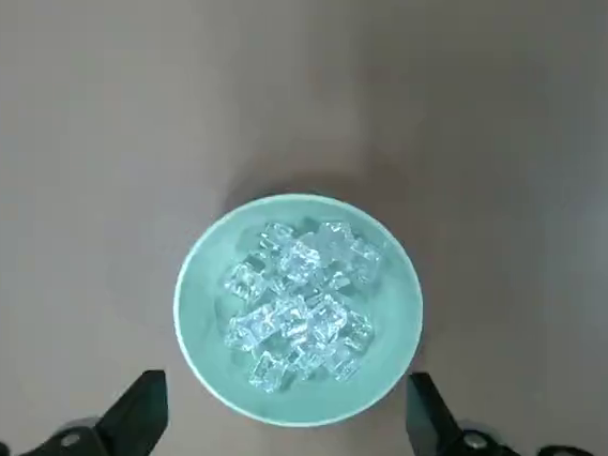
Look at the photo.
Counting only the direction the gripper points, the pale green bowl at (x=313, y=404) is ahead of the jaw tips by 9.2 cm.
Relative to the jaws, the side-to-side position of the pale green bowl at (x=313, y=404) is 0.8 cm right.
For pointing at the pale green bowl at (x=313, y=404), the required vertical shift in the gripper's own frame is down.
